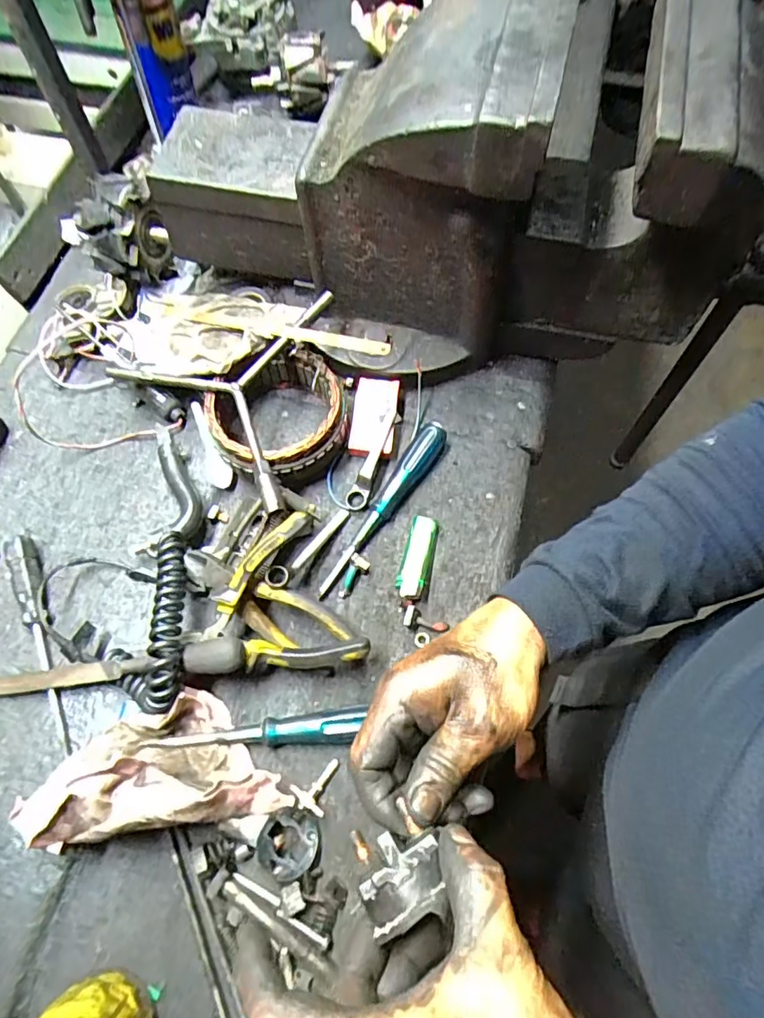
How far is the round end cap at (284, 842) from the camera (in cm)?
41.8
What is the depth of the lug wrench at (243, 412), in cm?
49.2
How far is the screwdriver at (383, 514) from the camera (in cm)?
51.6
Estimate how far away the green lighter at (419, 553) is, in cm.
50.7
